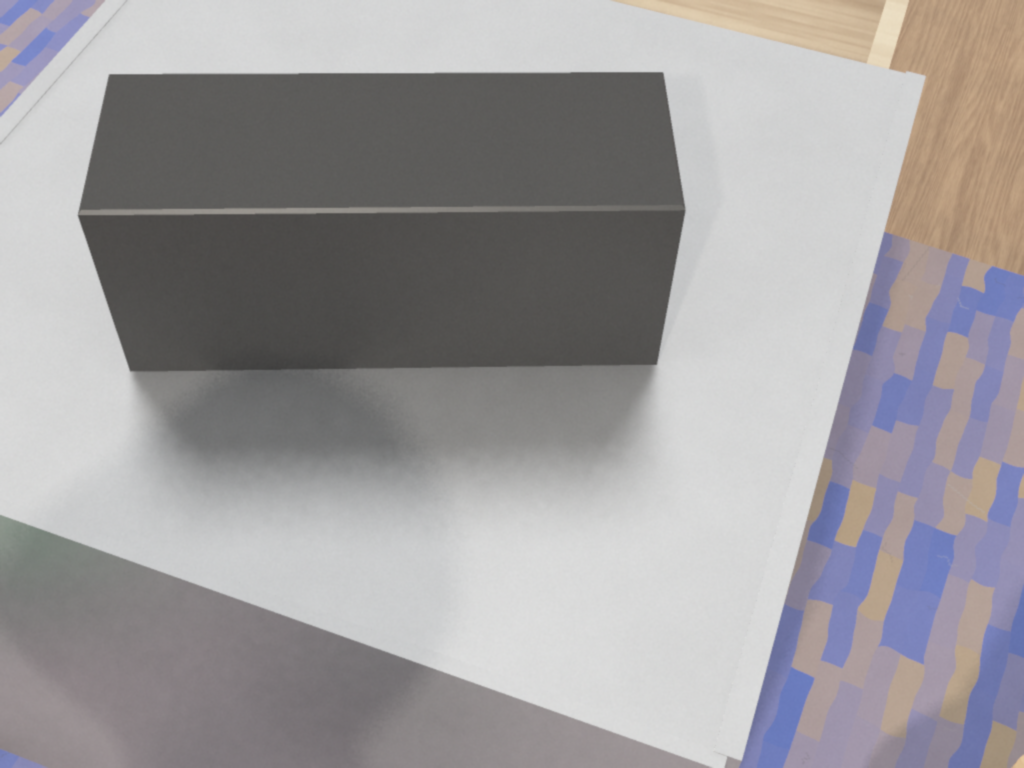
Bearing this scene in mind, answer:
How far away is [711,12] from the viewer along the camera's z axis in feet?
1.989

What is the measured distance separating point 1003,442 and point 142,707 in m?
0.397

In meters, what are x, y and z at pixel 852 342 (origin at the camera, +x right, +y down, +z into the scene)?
(0.093, -0.011, 0.362)

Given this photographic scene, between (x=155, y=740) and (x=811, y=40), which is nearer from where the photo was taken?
(x=155, y=740)

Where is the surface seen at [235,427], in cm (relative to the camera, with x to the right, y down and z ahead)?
(-7.1, 1.1, 34.0)

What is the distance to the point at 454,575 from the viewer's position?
0.316m

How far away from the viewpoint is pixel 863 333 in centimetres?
63.8

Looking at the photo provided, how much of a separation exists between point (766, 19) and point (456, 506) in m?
0.363

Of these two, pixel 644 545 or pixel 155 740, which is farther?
pixel 155 740

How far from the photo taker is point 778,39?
596 mm

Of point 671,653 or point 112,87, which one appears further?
point 112,87

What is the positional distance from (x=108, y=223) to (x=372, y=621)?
0.362 ft

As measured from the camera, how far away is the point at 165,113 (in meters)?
0.322

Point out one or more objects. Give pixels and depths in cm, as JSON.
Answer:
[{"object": "block", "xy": [384, 219], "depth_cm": 30.7}]

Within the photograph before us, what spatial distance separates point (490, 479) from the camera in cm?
33.2

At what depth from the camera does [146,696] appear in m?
0.391

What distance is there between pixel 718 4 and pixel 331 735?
0.395 metres

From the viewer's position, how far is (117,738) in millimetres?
436
